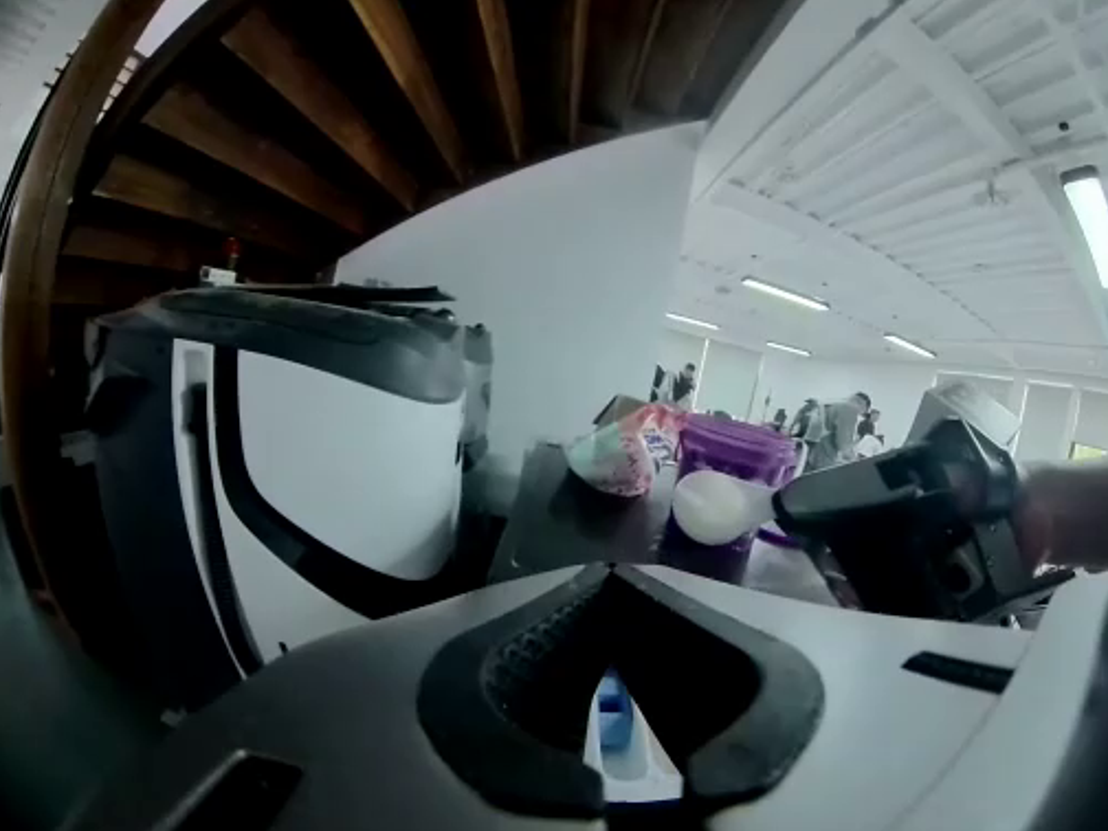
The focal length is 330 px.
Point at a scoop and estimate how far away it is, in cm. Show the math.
Pixel: (719, 506)
Opposite edges: (723, 473), (723, 544)
Size in the image = 544 − 473 = 71 px
Actual size ≈ 4.1 cm
Depth = focal length × actual size ÷ size in the image = 330 × 4.1 ÷ 71 = 19.1 cm
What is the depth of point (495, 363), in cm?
161.2
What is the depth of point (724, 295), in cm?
405.2
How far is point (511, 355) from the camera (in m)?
1.618
